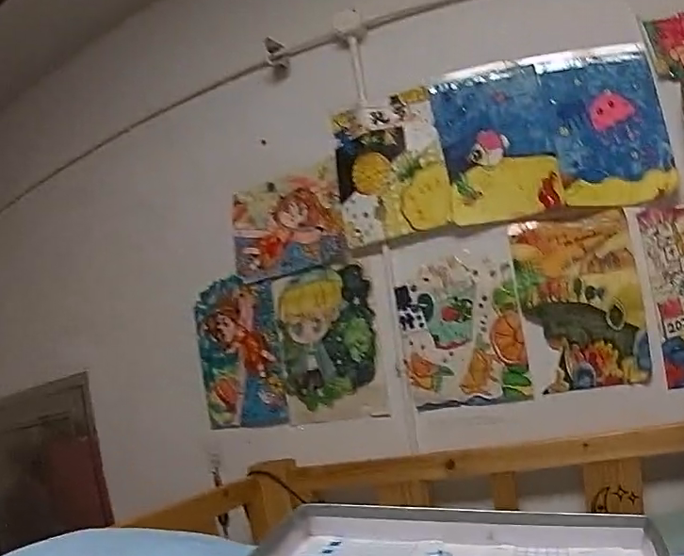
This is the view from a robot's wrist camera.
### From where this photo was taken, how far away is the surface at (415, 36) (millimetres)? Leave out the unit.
1361

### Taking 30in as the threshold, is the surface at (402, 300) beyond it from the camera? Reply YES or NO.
YES.

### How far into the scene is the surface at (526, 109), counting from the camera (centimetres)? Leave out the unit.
122.5

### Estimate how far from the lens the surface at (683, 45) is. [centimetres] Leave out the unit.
109.2

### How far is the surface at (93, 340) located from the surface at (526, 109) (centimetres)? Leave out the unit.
137.8

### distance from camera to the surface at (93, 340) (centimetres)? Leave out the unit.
170.1

